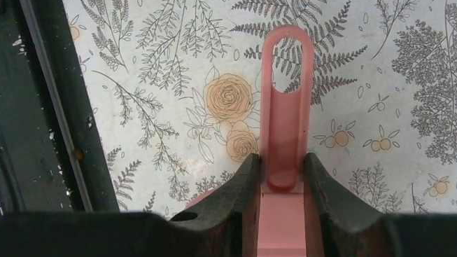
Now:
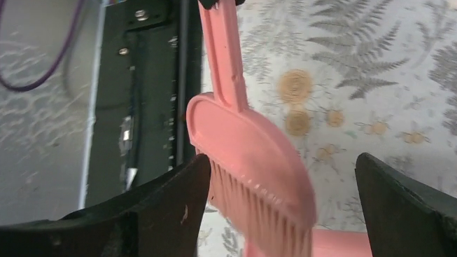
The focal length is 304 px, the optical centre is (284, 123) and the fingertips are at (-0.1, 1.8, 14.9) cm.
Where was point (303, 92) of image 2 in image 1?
[241, 104]
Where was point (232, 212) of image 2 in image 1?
out of view
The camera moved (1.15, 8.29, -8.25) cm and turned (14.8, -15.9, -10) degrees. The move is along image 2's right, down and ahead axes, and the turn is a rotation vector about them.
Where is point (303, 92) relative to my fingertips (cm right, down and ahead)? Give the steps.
Same point in image 1: (241, 104)
Lens distortion: small
Corrected for the turn = (241, 104) rotated by (-14.8, 15.9, 10) degrees = (323, 184)
Parallax in y = 184 - 92 = 92 px
Pixels from centre = 184 - 123 = 61 px
Depth = (focal length * move down - pixels from centre * move ahead) / parallax = (304 * 8.29 - 61 * (-8.25)) / 92 = (2520.16 - (-503.25)) / 92 = 3023.41 / 92 = 32.9 cm
Right of the camera = (x - centre x) * depth / focal length = (303 - 284) * 32.9 / 304 = 2.1 cm
Down from the camera = (y - centre y) * depth / focal length = (92 - 123) * 32.9 / 304 = -3.4 cm
Offset = (right, down, depth) - fingertips = (2.1, -3.4, 32.9) - (-0.1, 1.8, 14.9) = (2.2, -5.2, 18.0) cm
Would closing now pinch that exact spot? no
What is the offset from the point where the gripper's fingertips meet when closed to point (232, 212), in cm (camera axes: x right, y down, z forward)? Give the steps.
Same point in image 1: out of view, so can't triangulate
Depth by eye: about 20.3 cm
Right of the camera = (x - centre x) * depth / focal length = (232 - 284) * 20.3 / 304 = -3.5 cm
Down from the camera = (y - centre y) * depth / focal length = (212 - 123) * 20.3 / 304 = 5.9 cm
Offset = (right, down, depth) - fingertips = (-3.5, 5.9, 20.3) - (-0.1, 1.8, 14.9) = (-3.4, 4.1, 5.4) cm
Would closing now pinch that exact spot? no
